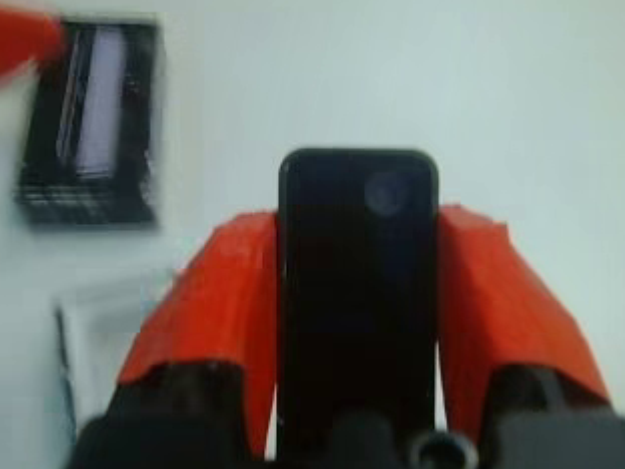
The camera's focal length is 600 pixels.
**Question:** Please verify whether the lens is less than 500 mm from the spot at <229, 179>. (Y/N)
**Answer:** Y.

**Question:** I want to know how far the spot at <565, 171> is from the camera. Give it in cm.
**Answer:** 31.9

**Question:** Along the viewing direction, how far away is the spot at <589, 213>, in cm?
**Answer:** 30.5

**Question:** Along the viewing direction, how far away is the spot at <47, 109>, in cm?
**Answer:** 27.3

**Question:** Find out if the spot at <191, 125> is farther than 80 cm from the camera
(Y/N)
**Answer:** N.

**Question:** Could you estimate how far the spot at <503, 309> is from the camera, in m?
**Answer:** 0.081

